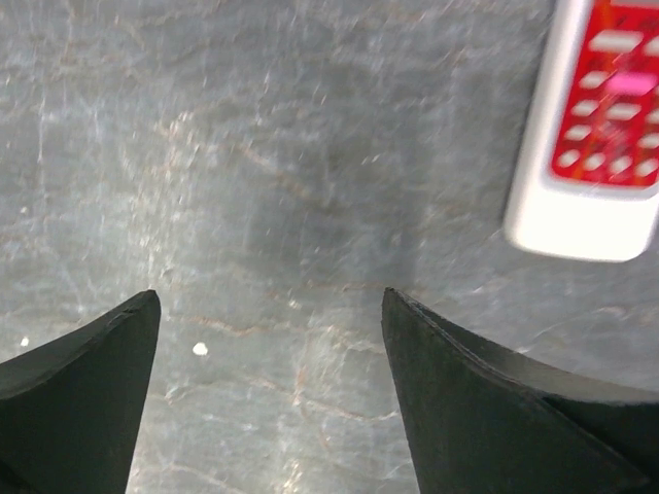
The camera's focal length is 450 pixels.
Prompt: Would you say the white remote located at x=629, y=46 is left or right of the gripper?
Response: Right.

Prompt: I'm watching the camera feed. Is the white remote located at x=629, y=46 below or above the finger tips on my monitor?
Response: Above.

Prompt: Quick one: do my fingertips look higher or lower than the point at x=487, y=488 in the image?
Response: Higher.

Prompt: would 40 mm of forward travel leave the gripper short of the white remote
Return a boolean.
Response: True

